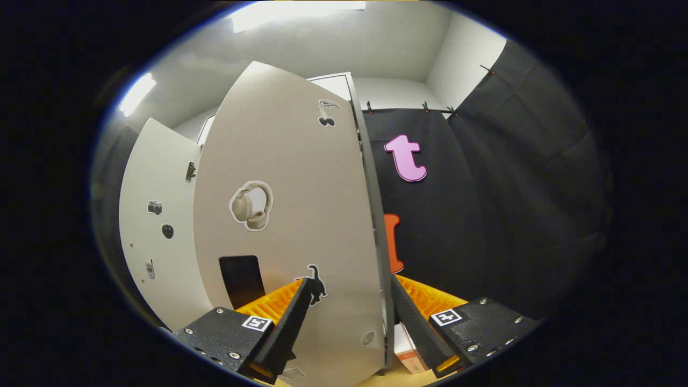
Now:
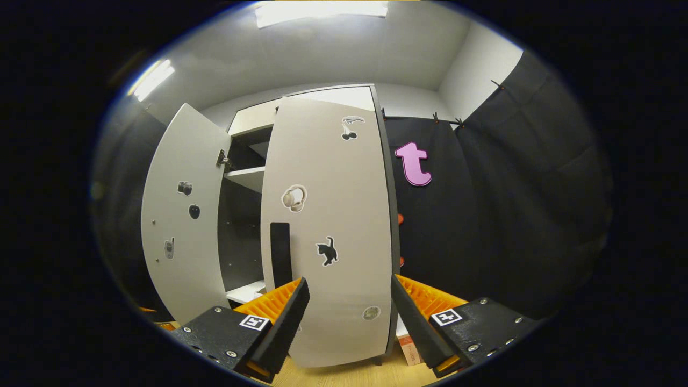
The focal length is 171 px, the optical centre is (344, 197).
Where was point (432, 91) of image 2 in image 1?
[420, 82]
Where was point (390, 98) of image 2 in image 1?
[376, 91]
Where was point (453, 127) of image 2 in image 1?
[446, 115]
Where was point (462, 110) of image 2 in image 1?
[453, 98]
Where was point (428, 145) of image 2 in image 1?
[419, 136]
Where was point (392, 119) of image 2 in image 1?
[379, 112]
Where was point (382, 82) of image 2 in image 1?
[367, 76]
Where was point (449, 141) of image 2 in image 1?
[442, 131]
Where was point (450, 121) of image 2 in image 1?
[441, 110]
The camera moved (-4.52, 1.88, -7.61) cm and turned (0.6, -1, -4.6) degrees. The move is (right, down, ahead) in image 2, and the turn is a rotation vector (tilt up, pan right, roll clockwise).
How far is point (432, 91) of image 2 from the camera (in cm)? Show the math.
In image 1: (420, 82)
Lens distortion: too large to triangulate
Depth ≈ 172.1 cm
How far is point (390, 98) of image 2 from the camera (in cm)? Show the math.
In image 1: (376, 91)
Lens distortion: too large to triangulate
Depth ≈ 168.0 cm
